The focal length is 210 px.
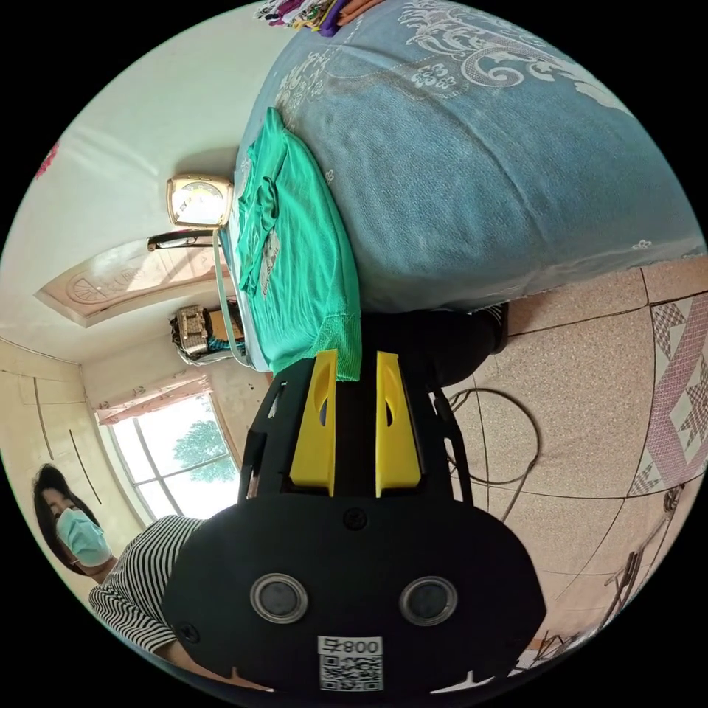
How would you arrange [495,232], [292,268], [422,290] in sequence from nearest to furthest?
[495,232] → [422,290] → [292,268]

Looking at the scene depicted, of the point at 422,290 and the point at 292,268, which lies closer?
the point at 422,290

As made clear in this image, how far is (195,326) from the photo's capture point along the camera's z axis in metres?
1.873

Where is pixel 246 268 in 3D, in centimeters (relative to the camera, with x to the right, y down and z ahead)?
(-34.6, -30.2, 58.5)

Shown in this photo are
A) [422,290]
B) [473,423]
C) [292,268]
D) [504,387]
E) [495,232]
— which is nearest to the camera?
[495,232]

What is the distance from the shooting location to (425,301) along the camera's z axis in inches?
8.54

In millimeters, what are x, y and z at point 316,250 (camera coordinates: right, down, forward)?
(-45, -139, 238)

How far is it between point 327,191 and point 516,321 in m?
0.604

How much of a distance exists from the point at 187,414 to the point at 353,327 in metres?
3.399

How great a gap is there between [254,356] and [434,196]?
3.219 feet

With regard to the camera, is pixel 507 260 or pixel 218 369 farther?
pixel 218 369

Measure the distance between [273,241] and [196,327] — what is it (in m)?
2.146

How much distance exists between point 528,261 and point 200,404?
11.394 ft

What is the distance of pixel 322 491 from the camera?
0.059 meters

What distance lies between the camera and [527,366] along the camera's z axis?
1.626ft

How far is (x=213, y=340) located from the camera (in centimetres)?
207.9

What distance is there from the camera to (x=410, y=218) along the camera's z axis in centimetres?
13.4

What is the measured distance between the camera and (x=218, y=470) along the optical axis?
2598 millimetres

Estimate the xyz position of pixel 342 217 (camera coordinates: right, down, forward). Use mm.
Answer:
(-11, -156, 196)

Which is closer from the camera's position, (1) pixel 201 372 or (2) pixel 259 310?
(2) pixel 259 310

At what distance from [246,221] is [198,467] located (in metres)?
3.512

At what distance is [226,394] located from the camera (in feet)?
8.681

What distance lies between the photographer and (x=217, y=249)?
3.095 feet
